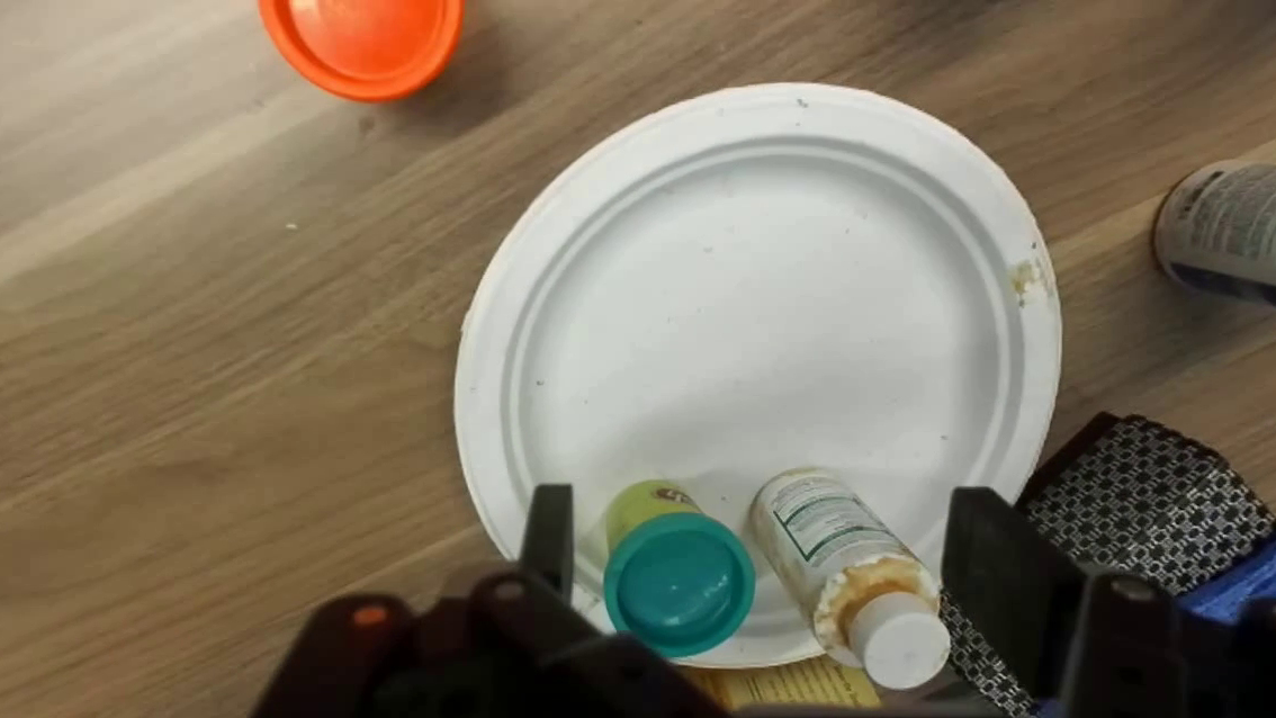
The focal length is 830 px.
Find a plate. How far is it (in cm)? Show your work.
Pixel: (764, 293)
Edge pixels: (454, 385), (1058, 298)
Apparent size = sqrt((1058 - 454)^2 + (385 - 298)^2) = 610 px
Physical size ≈ 21.1 cm
Distance = focal length * physical size / apparent size = 830 * 21.1 / 610 = 28.7 cm
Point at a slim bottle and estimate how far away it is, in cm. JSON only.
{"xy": [827, 533], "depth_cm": 27.1}
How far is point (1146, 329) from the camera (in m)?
0.317
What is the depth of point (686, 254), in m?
0.289
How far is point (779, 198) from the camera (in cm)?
28.5
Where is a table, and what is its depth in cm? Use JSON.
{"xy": [168, 427], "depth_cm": 29.3}
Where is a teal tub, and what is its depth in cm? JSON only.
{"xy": [681, 584], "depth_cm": 27.3}
